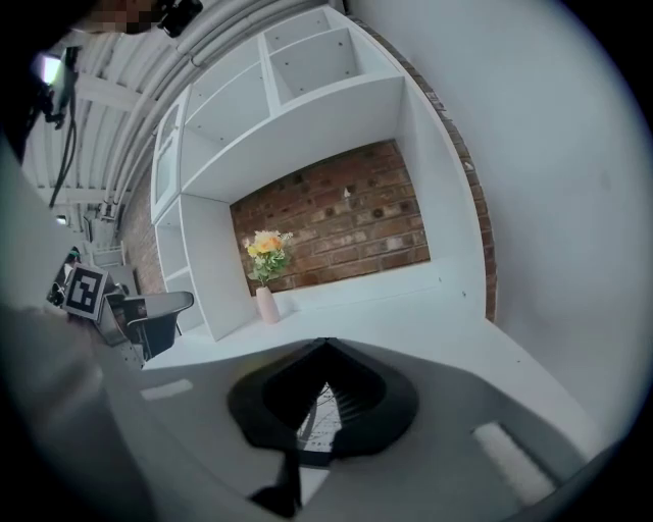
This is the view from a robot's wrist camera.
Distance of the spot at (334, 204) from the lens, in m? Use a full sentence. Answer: In this image, the depth of the spot at (334, 204) is roughly 0.555 m.
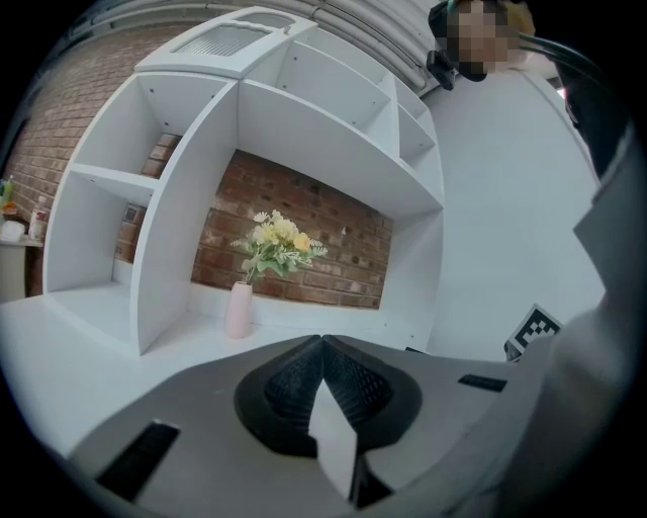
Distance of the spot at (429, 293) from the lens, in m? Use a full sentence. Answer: In this image, the depth of the spot at (429, 293) is roughly 0.441 m.
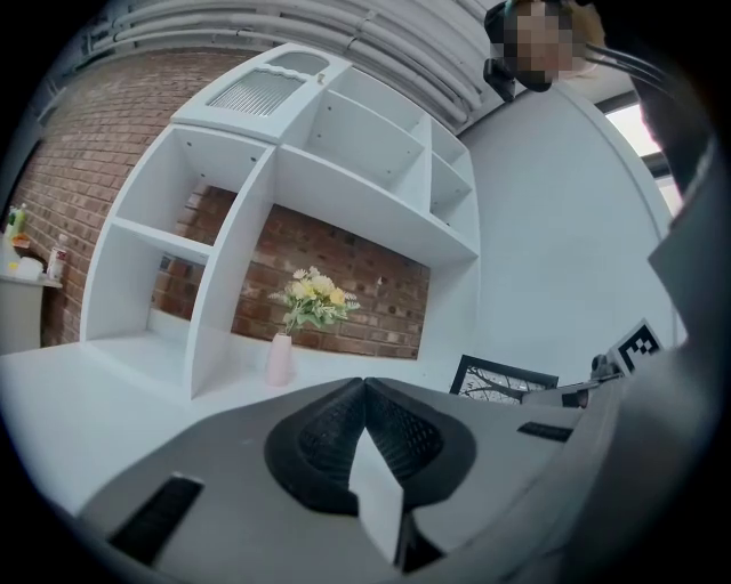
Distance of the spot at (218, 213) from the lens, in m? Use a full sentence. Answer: In this image, the depth of the spot at (218, 213) is roughly 0.449 m.
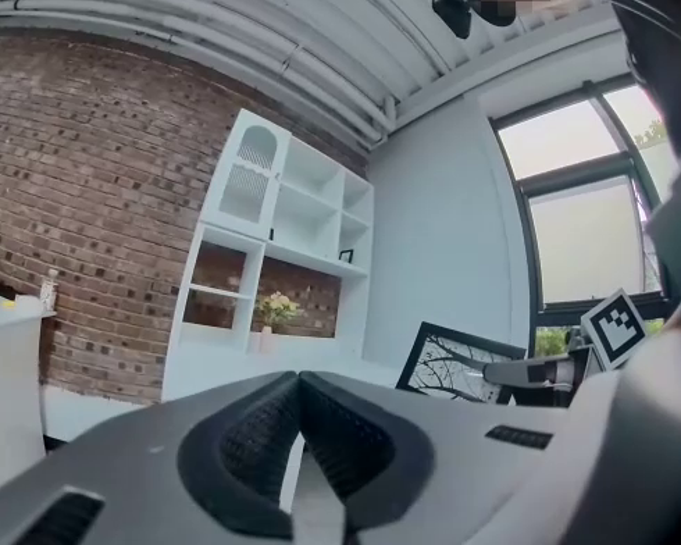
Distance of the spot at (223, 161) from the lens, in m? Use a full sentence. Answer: In this image, the depth of the spot at (223, 161) is roughly 0.718 m.
